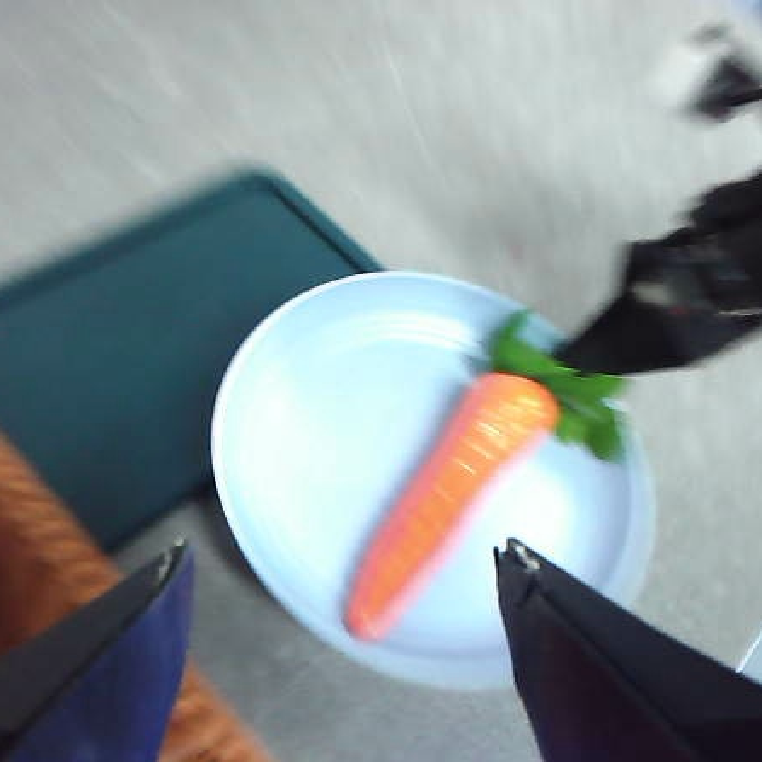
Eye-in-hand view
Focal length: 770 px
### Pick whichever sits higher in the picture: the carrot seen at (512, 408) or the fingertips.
the carrot seen at (512, 408)

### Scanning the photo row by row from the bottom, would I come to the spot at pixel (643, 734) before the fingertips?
yes

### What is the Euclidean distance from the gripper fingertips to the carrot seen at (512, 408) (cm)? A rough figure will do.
26

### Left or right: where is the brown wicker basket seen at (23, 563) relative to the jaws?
left

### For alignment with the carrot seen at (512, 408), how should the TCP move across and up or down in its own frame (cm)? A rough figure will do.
right 8, down 6

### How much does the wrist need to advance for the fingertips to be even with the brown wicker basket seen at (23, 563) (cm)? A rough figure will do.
15

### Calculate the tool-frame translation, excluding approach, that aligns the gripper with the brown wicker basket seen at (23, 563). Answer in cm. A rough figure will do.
left 13, down 9

